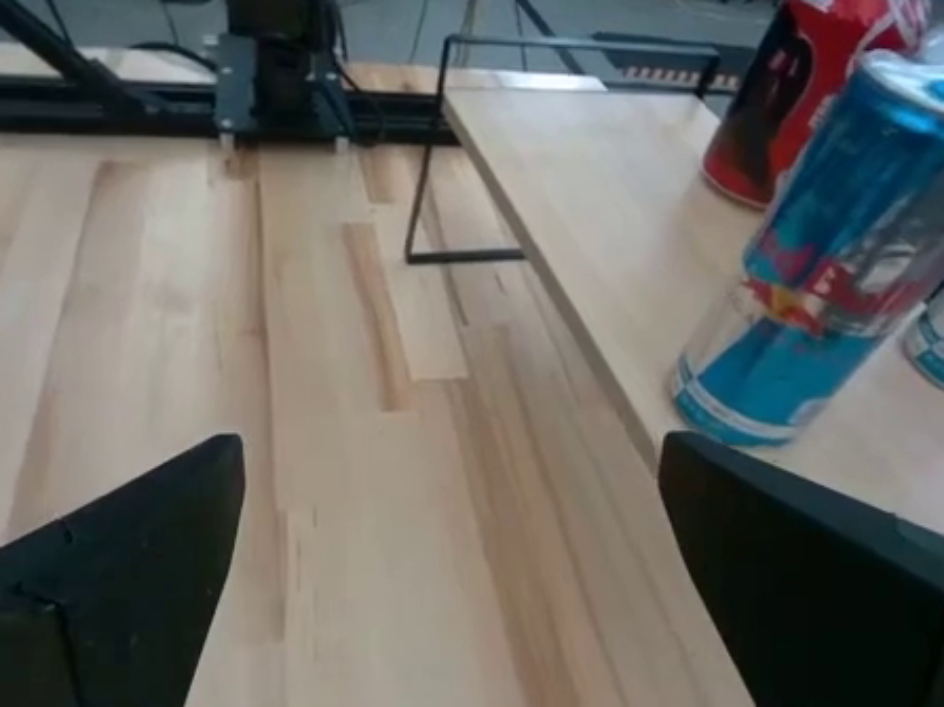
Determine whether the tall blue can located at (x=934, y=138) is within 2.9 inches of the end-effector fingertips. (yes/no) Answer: No
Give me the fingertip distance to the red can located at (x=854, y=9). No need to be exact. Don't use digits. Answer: Thirteen inches
